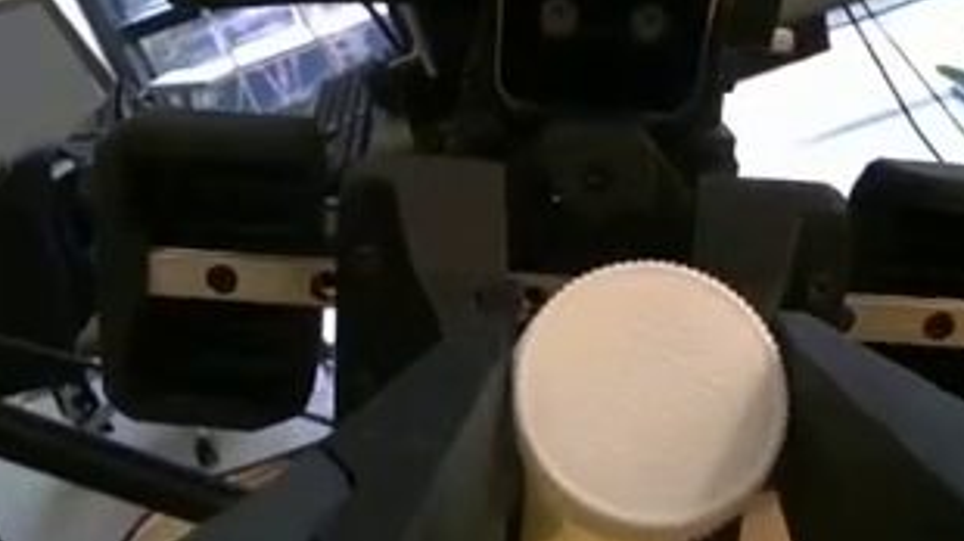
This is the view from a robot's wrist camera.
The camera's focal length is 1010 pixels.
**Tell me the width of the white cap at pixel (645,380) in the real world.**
I'd say 2.6 centimetres.

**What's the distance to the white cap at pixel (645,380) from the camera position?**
9.7 centimetres from the camera.

